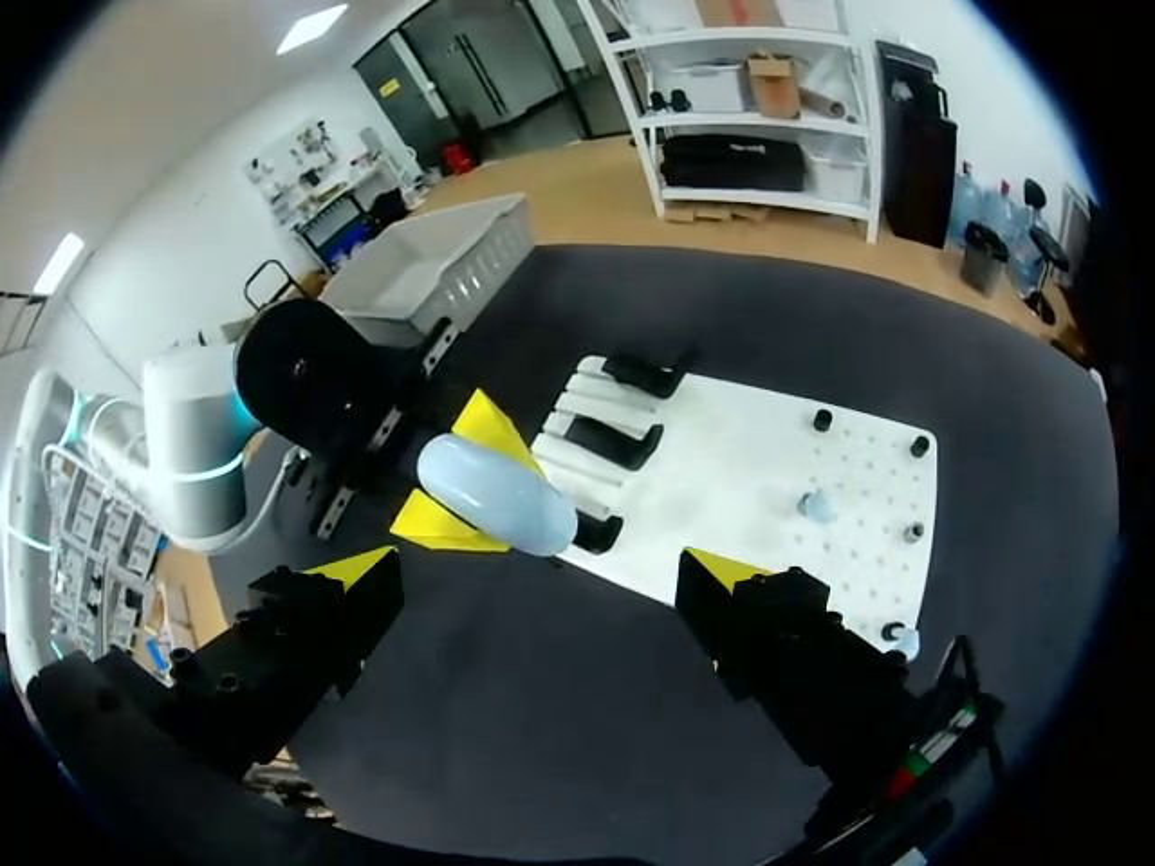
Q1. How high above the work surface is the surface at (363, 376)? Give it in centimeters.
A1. About 14.1 cm

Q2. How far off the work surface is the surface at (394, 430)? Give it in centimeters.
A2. About 11.6 cm

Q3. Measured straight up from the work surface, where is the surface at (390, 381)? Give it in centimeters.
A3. About 13.3 cm

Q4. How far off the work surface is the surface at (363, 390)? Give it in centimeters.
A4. About 13.7 cm

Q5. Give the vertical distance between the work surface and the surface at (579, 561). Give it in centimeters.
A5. About 0.0 cm

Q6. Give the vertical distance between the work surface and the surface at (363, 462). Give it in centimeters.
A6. About 12.2 cm

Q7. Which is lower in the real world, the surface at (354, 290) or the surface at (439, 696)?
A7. The surface at (439, 696)

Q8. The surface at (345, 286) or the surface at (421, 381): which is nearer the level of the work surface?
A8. The surface at (345, 286)

